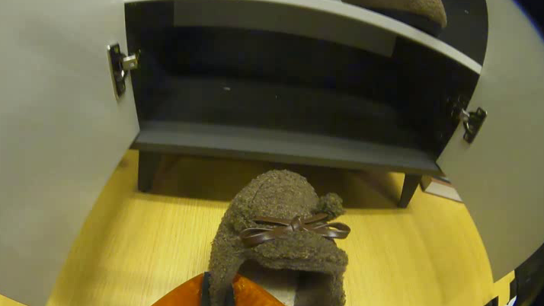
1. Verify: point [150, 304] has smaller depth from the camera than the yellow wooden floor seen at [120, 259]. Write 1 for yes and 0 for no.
1
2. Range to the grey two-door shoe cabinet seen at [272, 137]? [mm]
289 mm
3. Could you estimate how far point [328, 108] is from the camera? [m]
0.393 m
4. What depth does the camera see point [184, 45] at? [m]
0.415 m
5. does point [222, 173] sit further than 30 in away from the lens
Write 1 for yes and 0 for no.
0
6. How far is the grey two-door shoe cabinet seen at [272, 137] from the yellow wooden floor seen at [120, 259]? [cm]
25.6 cm
